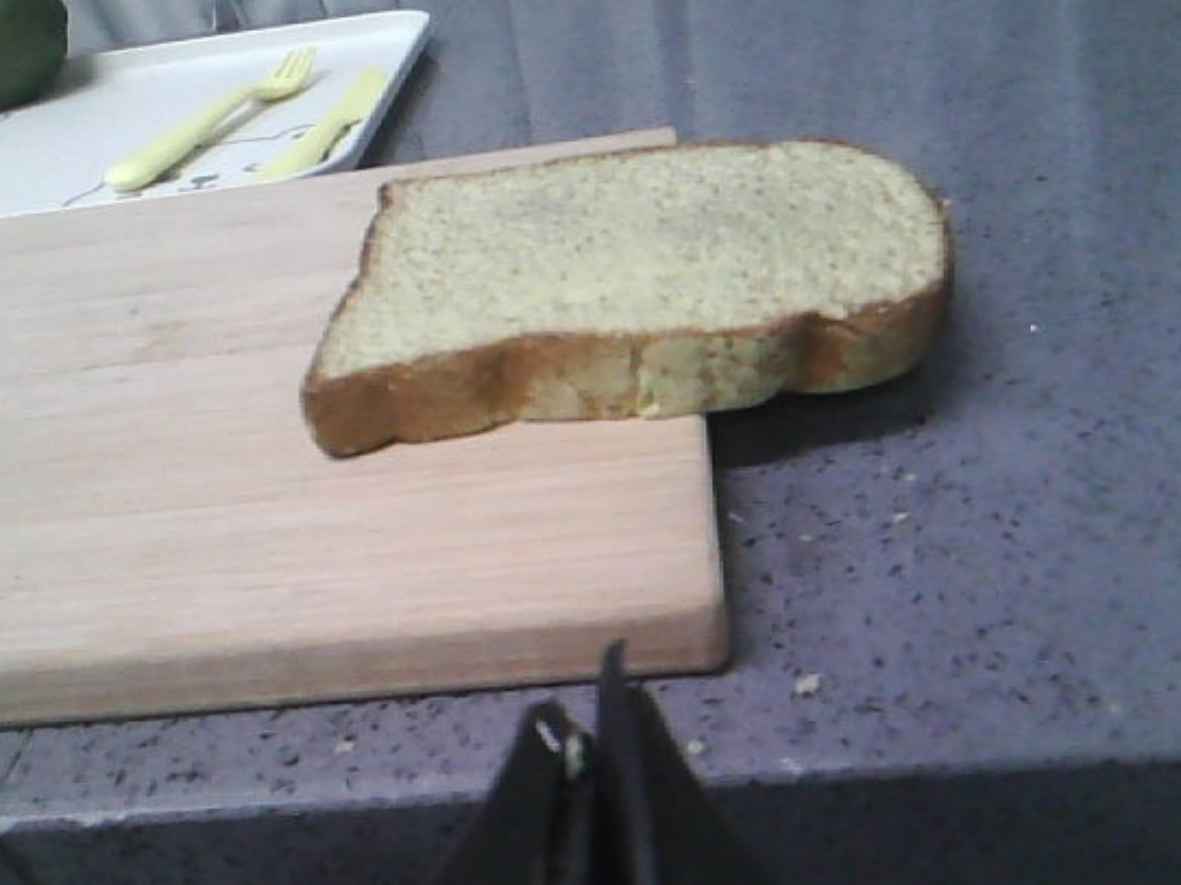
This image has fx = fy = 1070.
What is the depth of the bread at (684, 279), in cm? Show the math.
Actual size ≈ 13.9 cm
Edges: (331, 322), (949, 247)
Size in pixels = sqrt((949 - 331)^2 + (322 - 247)^2) = 623 px
Depth = focal length * actual size / size in pixels = 1070 * 13.9 / 623 = 23.9 cm
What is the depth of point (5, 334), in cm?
30.7
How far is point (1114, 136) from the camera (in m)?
0.346
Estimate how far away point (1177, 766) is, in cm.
16.0
